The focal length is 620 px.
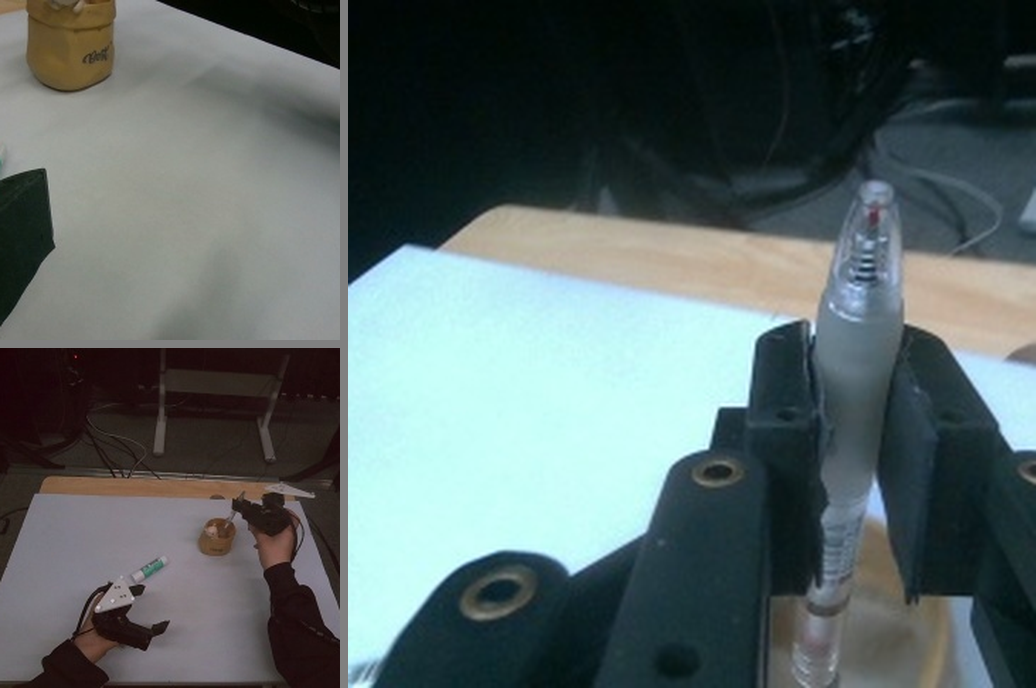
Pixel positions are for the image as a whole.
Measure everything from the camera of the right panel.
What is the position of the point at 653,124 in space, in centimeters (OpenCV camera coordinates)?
(-9.2, -55.5, 160.3)

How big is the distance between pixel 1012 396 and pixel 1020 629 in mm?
230

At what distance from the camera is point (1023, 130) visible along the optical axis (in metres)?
1.540

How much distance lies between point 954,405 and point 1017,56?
6.844 feet

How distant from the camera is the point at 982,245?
1.276 meters

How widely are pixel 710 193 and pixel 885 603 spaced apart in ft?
4.978

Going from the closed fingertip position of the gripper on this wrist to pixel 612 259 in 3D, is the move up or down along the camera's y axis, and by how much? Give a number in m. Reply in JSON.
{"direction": "up", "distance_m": 0.076}

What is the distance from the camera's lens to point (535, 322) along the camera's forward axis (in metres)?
0.443

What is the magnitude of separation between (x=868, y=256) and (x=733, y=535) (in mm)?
41

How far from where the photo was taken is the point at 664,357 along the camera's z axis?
0.370 metres

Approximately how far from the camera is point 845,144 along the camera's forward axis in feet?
5.420

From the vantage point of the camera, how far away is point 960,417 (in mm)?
73

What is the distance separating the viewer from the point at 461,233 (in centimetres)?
63.4

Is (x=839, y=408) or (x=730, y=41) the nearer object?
(x=839, y=408)

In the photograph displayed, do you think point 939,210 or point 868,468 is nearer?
point 868,468

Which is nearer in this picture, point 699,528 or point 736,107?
point 699,528

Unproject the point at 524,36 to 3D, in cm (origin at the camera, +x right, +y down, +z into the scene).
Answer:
(-35.2, -65.9, 139.0)

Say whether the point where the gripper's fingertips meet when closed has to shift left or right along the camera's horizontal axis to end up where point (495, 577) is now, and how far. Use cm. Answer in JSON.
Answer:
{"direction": "left", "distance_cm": 4.4}

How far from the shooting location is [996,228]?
1.298 metres

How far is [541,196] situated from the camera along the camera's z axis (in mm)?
1482

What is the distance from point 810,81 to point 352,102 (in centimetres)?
93.6

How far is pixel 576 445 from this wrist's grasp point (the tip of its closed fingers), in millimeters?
252

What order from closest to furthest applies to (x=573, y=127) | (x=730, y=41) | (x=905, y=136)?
(x=730, y=41) < (x=573, y=127) < (x=905, y=136)

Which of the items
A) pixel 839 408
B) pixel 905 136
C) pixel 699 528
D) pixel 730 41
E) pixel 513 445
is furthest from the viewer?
pixel 905 136

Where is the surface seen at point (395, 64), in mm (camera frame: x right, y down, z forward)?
(-523, -500, 1195)

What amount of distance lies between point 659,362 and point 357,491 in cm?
18.1

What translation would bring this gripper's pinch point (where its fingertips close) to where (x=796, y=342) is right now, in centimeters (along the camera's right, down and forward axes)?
(-0.8, -0.9, -1.1)
